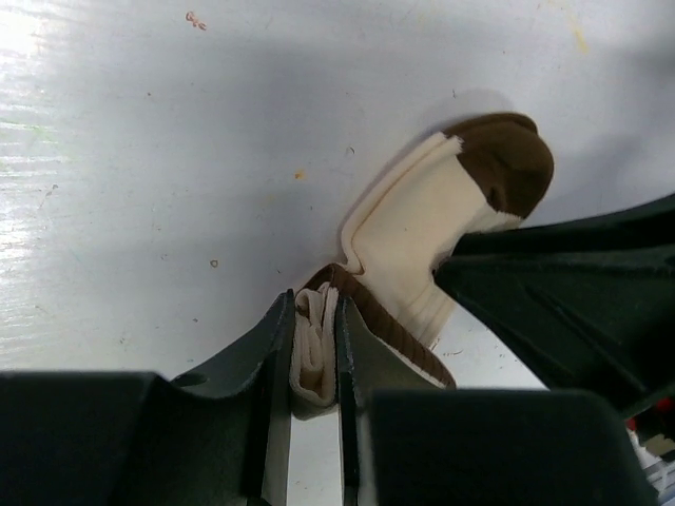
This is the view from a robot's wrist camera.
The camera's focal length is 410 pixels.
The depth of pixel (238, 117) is 0.132 m.
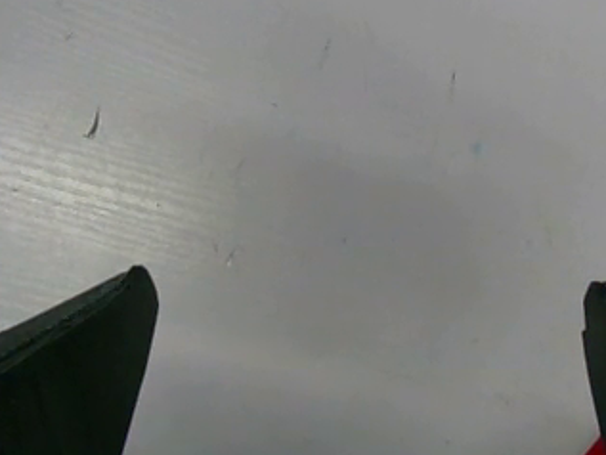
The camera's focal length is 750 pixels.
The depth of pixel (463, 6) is 0.367 m.
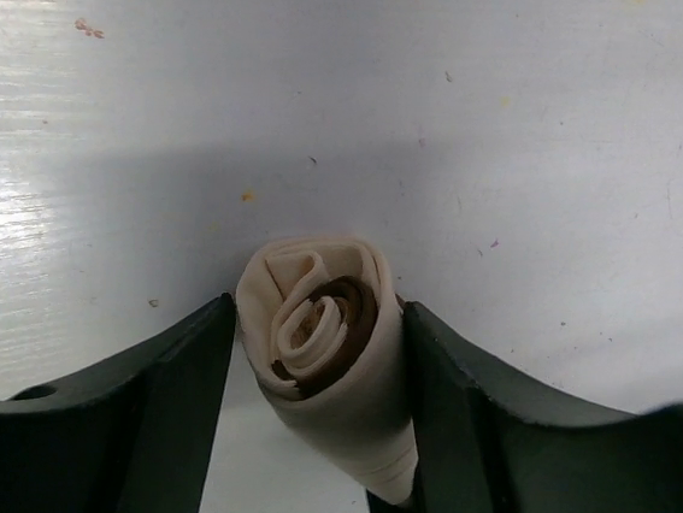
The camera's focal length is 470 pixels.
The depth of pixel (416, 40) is 0.136 m.
